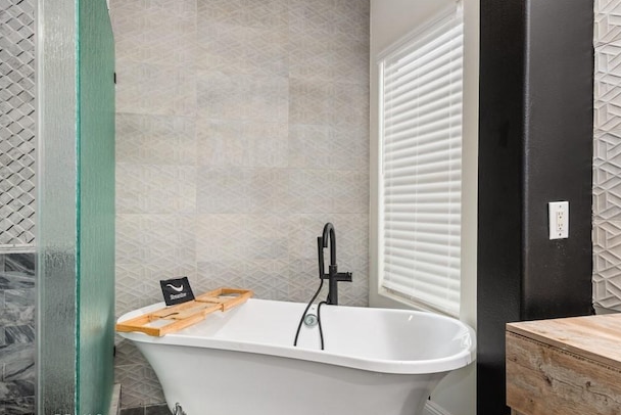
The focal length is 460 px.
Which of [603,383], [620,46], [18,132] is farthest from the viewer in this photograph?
[18,132]

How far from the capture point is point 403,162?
2742mm

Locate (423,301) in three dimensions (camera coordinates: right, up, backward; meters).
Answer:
(0.62, -0.51, -2.51)

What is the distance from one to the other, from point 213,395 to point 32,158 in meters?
1.36

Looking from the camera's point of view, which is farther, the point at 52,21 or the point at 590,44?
the point at 590,44

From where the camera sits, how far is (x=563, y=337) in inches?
48.6

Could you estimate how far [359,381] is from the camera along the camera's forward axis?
1751mm

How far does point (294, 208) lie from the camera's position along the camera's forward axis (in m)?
3.04

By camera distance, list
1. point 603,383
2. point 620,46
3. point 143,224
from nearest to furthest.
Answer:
1. point 603,383
2. point 620,46
3. point 143,224

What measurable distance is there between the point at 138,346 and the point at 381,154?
1859 millimetres

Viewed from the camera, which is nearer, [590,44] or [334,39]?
[590,44]

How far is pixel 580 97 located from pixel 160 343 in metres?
1.97

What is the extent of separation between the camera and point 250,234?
295 cm

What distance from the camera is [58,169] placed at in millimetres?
1120

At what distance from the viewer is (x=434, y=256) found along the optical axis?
2404mm

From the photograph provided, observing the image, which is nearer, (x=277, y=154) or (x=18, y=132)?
(x=18, y=132)

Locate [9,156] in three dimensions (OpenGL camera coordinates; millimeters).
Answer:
(-1361, 229, -2058)

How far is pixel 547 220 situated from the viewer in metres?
1.64

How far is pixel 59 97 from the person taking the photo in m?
1.13

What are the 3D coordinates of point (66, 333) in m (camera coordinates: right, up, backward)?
(-0.61, -0.32, -1.14)

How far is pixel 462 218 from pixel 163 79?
1.92 m

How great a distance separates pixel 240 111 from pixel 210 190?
54 cm

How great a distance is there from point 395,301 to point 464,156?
3.44 ft
